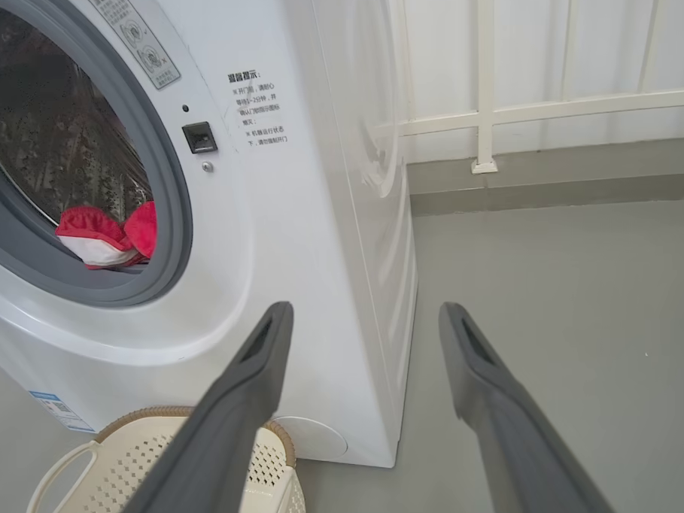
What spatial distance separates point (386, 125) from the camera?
0.509 m

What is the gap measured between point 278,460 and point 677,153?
1280 millimetres

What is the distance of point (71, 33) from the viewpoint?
0.890 feet

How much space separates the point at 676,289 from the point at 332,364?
0.713 m

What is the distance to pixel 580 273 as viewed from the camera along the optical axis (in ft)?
2.527

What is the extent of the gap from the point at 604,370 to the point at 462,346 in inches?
24.87

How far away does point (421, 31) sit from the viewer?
1.095 meters

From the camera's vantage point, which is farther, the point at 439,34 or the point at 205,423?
the point at 439,34

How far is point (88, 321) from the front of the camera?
1.528ft

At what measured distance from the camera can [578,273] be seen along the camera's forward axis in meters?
0.771

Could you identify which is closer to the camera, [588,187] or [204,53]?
[204,53]

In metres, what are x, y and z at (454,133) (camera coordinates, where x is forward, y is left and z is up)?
(1.230, -0.370, 0.402)

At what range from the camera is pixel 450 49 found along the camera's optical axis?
109.5 centimetres

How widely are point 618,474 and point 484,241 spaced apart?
0.618 metres

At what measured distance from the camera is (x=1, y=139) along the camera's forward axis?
48.5 centimetres

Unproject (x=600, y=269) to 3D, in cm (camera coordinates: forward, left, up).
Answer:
(76.4, -55.1, -2.8)
